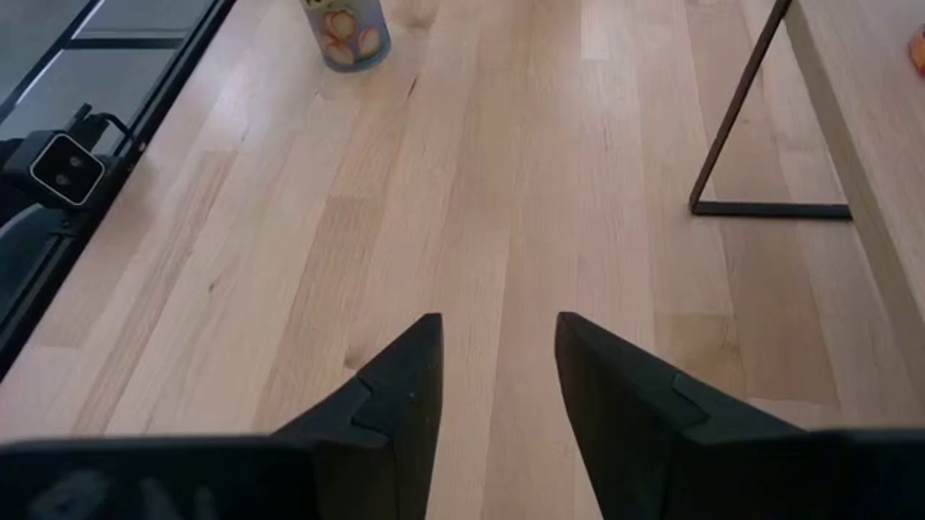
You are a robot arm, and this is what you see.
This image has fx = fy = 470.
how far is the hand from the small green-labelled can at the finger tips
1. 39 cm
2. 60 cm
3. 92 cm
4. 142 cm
1. 39 cm

